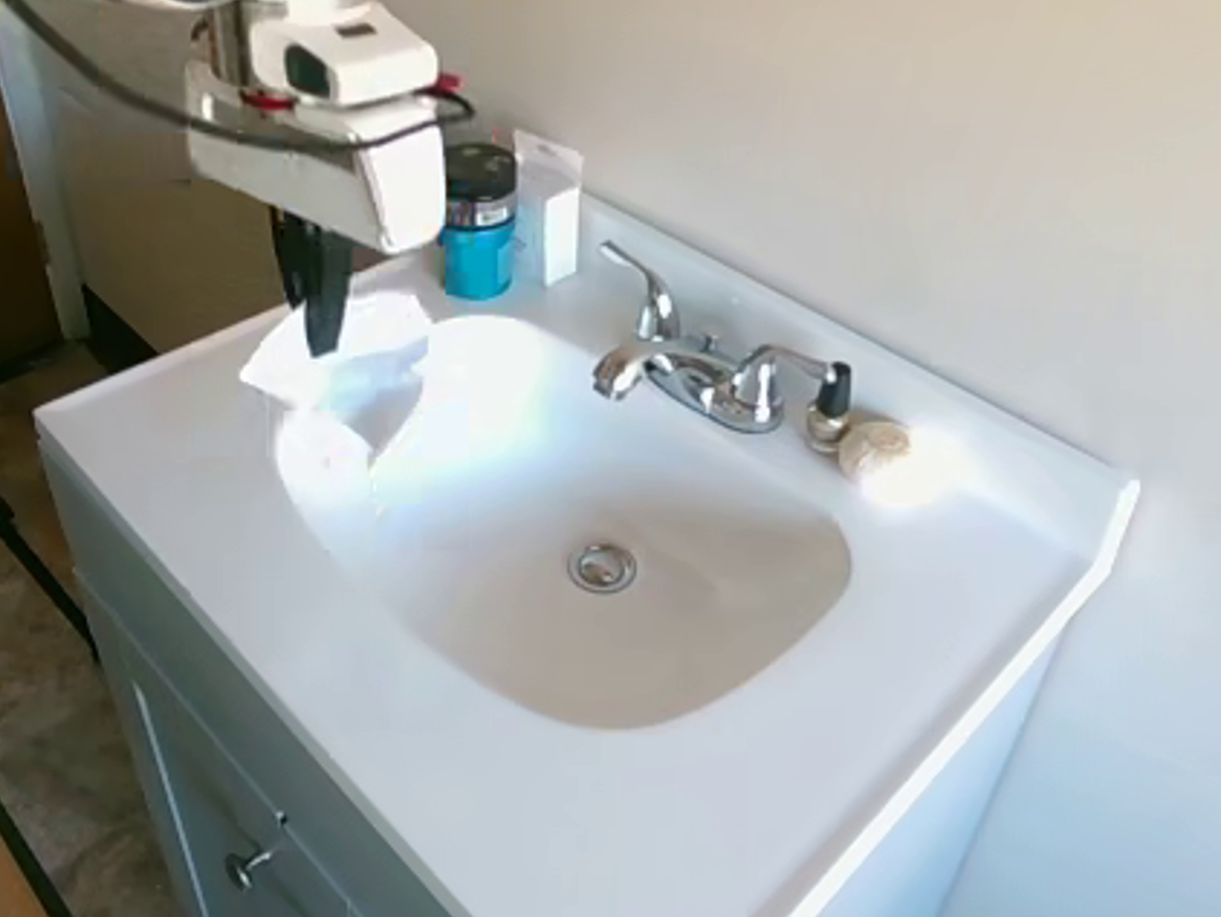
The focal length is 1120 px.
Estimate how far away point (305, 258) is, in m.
0.654
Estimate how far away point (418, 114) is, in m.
0.577
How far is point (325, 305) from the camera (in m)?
0.662
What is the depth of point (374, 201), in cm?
57.4
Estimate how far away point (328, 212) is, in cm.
60.9
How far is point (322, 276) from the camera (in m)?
0.649
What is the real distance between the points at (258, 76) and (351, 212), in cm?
8.3
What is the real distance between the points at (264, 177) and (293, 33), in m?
0.107
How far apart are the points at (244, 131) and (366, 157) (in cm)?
12.8
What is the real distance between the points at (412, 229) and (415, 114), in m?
0.059
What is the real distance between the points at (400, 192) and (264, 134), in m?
0.117
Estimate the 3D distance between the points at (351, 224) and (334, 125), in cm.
5.7
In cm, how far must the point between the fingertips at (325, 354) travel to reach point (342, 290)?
4.9
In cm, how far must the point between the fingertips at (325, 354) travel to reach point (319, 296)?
5.1
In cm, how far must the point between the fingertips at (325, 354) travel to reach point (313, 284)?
5.5
